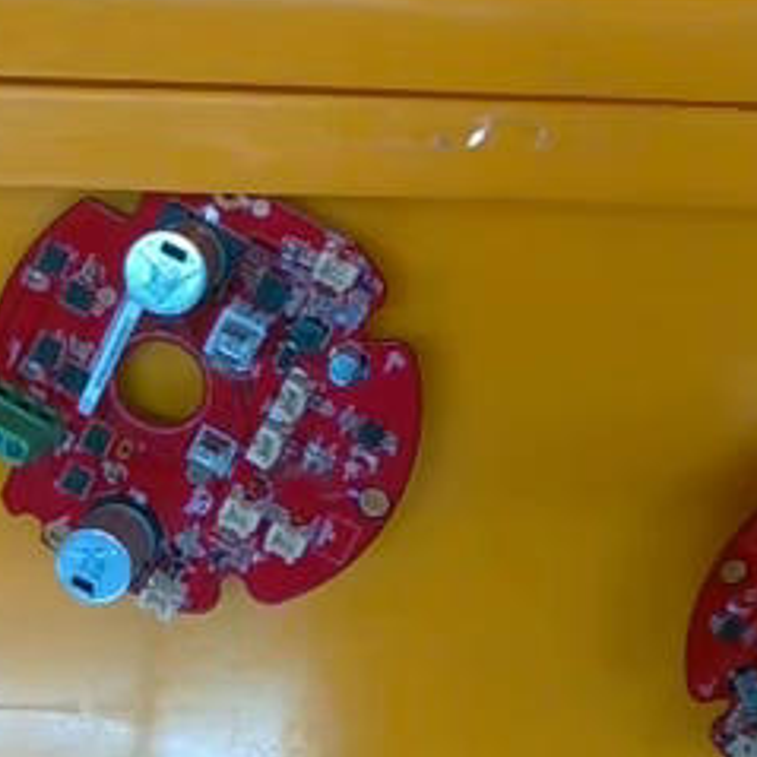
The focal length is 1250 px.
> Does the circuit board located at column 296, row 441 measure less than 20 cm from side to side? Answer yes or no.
yes
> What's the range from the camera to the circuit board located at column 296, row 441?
about 10.0 in
